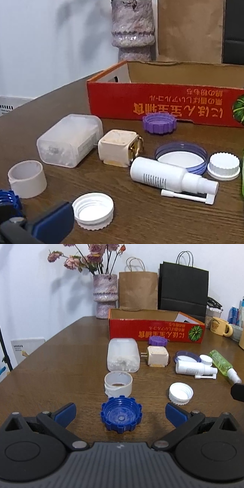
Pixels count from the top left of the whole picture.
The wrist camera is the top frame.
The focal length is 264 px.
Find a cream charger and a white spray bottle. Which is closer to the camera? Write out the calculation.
Cream charger: pixel (119, 148), depth ≈ 32.4 cm
White spray bottle: pixel (172, 176), depth ≈ 27.5 cm
Compare the depths: 27.5 < 32.4
Closer to the camera: white spray bottle
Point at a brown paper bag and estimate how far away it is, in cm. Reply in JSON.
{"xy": [190, 23], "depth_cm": 69.5}
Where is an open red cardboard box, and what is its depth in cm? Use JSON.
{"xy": [181, 106], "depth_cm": 44.4}
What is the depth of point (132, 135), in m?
0.344
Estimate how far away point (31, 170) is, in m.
0.299
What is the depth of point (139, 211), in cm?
26.1
